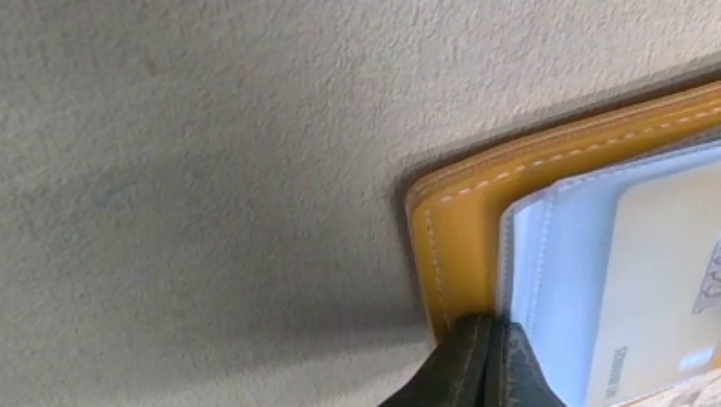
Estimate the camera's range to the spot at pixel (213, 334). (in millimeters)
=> The camera is 129mm from the spot at pixel (213, 334).
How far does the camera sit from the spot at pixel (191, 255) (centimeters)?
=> Roughly 11cm.
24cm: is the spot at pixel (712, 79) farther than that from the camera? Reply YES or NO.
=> NO
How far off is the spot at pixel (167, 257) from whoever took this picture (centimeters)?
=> The depth is 11cm.
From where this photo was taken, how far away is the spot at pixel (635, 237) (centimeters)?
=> About 13cm.
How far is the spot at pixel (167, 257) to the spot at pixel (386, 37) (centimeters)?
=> roughly 4cm
